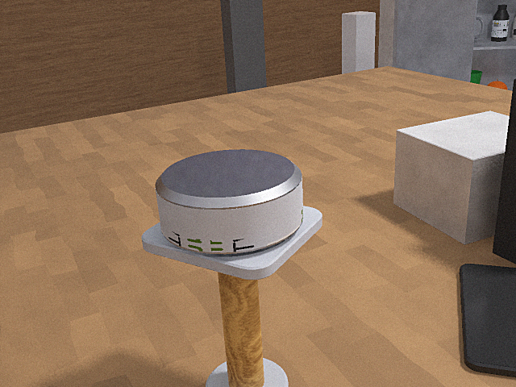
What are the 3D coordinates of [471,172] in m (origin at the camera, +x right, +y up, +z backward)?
(0.203, 0.020, -0.527)

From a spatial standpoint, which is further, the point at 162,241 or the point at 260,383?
the point at 260,383

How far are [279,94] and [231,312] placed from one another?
0.90 m

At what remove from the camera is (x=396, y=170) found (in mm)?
637

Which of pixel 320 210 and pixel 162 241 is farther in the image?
pixel 320 210

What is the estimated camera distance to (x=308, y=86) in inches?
49.57

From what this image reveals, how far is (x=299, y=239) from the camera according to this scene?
0.32 meters

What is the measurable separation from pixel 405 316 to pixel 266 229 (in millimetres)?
215

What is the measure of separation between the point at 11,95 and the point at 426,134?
286.9 centimetres

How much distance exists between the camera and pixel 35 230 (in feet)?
2.12

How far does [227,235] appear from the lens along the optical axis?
29.0cm

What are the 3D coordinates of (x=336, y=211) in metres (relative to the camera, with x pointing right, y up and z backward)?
(0.092, -0.021, -0.646)

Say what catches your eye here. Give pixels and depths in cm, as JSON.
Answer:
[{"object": "can", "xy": [230, 201], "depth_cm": 28.5}]

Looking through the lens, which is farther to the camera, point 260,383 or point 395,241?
point 395,241

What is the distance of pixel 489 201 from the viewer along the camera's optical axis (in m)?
0.55

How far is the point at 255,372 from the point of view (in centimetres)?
36.9

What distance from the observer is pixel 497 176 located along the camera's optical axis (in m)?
0.54

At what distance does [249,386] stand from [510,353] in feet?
0.62
